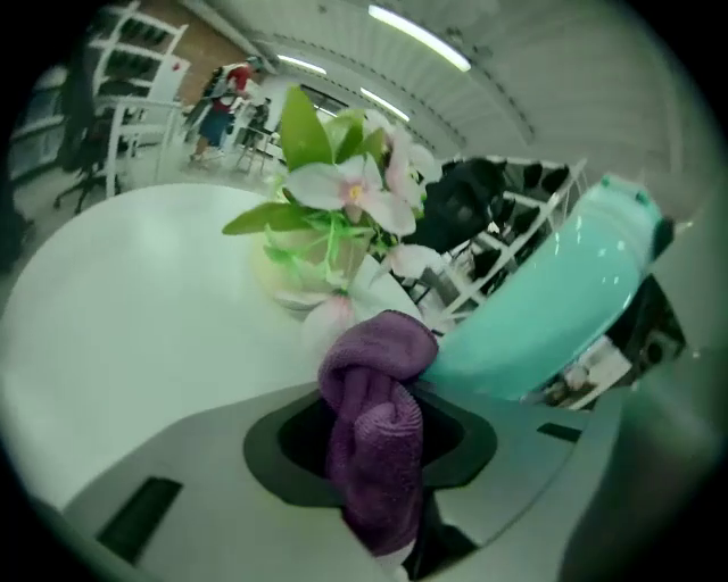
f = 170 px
Query: At what distance from the camera does the spot at pixel column 465, row 209 appear? I need it in centimeters. Leave out the unit.
Result: 56.7
Query: At what distance from the camera does the spot at pixel column 428, row 283 appear? I need it in centimeters. Leave out the unit.
Result: 137.8
Query: At what distance from the camera does the spot at pixel column 487, row 268 appear? I need it in centimeters. Leave out the unit.
Result: 103.8
Query: At what distance from the camera does the spot at pixel column 469, row 186 appear? I need it in centimeters. Leave out the unit.
Result: 49.0
Query: At what distance from the camera does the spot at pixel column 506, row 250 appear? I need it in centimeters. Leave out the unit.
Result: 95.9
Query: At what distance from the camera does the spot at pixel column 502, row 176 appear? I need it in centimeters. Leave out the unit.
Result: 49.1
Query: The spot at pixel column 447, row 150 — depth? I need it in centimeters. Leave out the unit.
Result: 328.4
